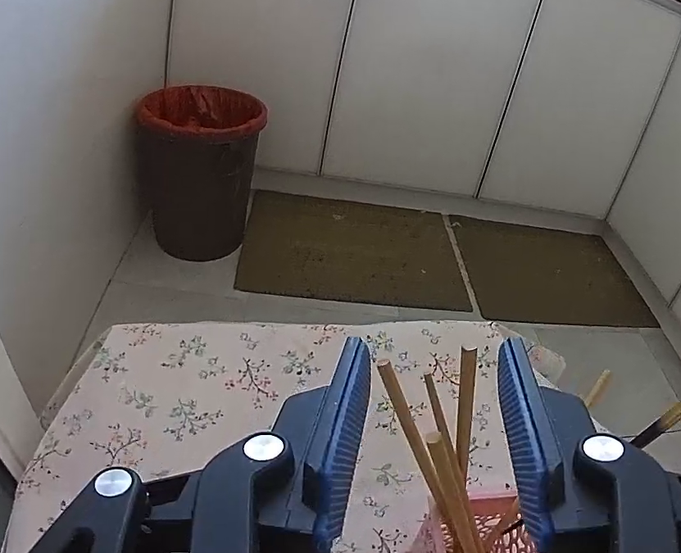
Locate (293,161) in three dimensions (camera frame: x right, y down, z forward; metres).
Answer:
(-0.118, -0.276, 1.211)

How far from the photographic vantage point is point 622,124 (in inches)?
43.76

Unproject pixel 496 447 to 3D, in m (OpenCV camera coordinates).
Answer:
(0.151, 0.176, 0.475)

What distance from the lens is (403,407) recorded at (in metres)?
0.29

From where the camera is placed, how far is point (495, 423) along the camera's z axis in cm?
49.9

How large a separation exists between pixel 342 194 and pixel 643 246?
2.589ft

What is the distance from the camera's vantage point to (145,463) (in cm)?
41.2

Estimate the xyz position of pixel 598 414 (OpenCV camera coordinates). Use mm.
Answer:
(478, 275, 850)

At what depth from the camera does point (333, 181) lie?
125.3 cm

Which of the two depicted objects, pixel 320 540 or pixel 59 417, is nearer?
pixel 320 540

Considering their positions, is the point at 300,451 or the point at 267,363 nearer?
the point at 300,451

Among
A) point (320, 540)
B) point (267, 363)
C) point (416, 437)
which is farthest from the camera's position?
point (267, 363)

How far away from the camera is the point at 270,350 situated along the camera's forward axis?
1.743 ft

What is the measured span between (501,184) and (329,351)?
34.83 inches

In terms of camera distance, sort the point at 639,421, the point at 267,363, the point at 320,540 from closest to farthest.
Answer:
the point at 320,540
the point at 267,363
the point at 639,421

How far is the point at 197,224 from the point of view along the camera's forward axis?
3.240ft

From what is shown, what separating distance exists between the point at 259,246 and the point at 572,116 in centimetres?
81.4

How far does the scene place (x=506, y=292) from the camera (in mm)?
1112

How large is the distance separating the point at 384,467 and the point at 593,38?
105.2 cm

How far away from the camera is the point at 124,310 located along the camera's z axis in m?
0.90

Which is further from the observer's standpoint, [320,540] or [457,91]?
[457,91]

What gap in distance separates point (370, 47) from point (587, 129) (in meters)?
0.59

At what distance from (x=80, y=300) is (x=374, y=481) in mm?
627
